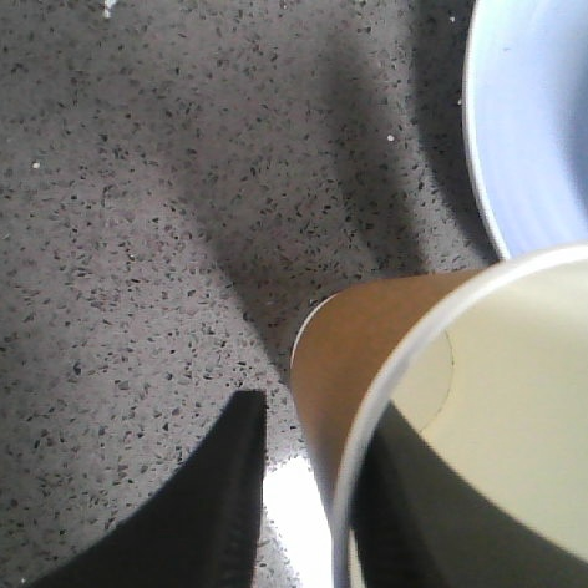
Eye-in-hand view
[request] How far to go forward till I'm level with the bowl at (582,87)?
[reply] 11.8 centimeters.
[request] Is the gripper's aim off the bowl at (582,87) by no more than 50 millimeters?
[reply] No.
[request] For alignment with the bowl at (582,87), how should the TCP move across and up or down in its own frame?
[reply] 9.4 centimeters to the right, 5.2 centimeters up.
